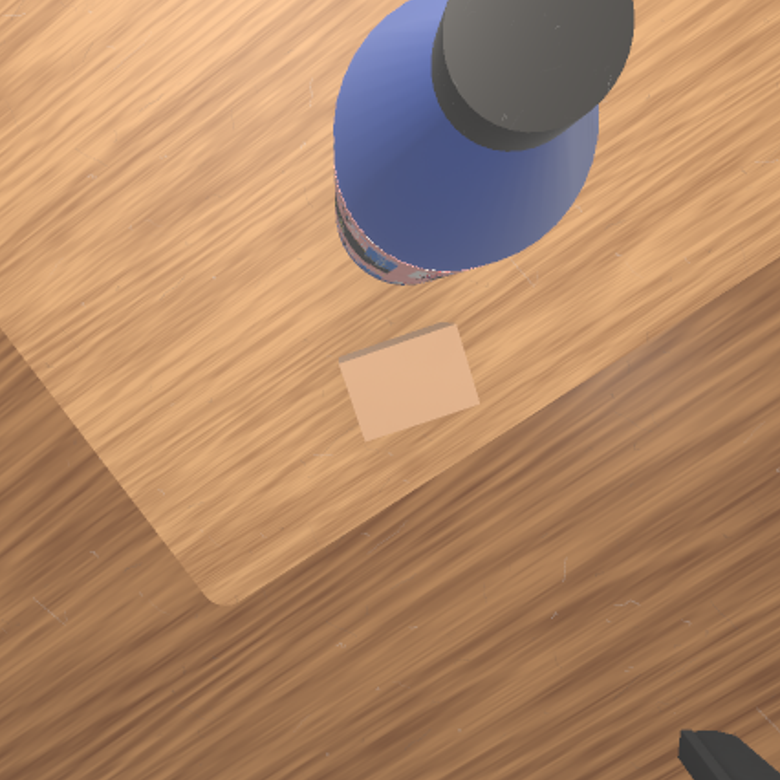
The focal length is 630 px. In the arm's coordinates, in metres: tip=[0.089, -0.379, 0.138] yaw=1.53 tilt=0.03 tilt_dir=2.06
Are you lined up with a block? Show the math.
Block: at (409, 379)
Going straight down, the gripper lands at: (323, 432)
Error right in the image ≈ 0.037 m
Error up in the image ≈ 0.030 m
Image right, in the arm's axes = (cos(yaw), sin(yaw)) = (cos(1.53), sin(1.53)) = (0.041, 0.999)
Image up, in the arm's axes = (-sin(yaw), cos(yaw)) = (-0.999, 0.041)
Move = error right × image right + error up × image up = 0.037 × (0.041, 0.999) + 0.030 × (-0.999, 0.041) = (-0.028, 0.038) m
New position = tip + move = (0.089, -0.379) + (-0.028, 0.038) = (0.061, -0.341) m
Length of the move = √((-0.028)² + 0.038²) = 0.047 m
Lined up (within 0.02 m)? 0.047 ≥ 0.02, so no
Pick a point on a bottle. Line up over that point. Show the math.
Bottle: at (493, 99)
Going straight down, the gripper lands at: (323, 432)
Error right in the image ≈ 0.034 m
Error up in the image ≈ 0.091 m
Image right, in the arm's axes = (cos(yaw), sin(yaw)) = (cos(1.53), sin(1.53)) = (0.041, 0.999)
Image up, in the arm's axes = (-sin(yaw), cos(yaw)) = (-0.999, 0.041)
Move = error right × image right + error up × image up = 0.034 × (0.041, 0.999) + 0.091 × (-0.999, 0.041) = (-0.090, 0.038) m
New position = tip + move = (0.089, -0.379) + (-0.090, 0.038) = (-0.001, -0.341) m
Length of the move = √((-0.090)² + 0.038²) = 0.098 m
Lined up before moving (within 0.02 m)? 0.098 ≥ 0.02, so no
